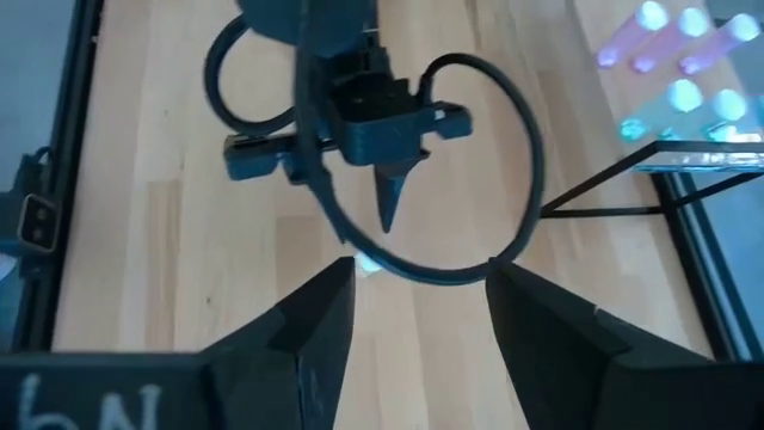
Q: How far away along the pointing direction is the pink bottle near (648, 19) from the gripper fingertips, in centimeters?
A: 28.2 cm.
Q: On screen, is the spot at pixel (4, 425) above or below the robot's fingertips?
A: Below.
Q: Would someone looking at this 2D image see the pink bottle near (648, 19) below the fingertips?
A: No.
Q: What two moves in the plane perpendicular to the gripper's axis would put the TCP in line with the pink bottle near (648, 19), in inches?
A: Right by 8.9 in, up by 3.8 in.
